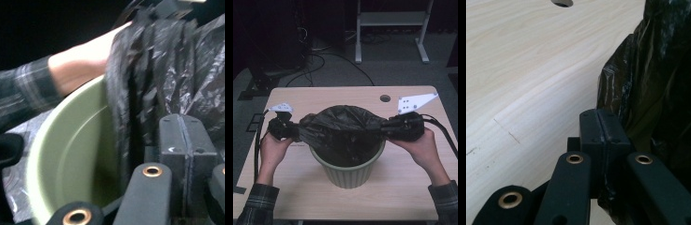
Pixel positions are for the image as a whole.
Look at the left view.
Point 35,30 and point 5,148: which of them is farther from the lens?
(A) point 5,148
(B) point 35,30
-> (B)
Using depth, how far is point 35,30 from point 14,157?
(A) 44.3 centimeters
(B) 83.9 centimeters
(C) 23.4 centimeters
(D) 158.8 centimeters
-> (B)
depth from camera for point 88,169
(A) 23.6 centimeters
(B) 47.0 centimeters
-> (A)
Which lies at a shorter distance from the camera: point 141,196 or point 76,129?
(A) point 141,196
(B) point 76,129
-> (A)
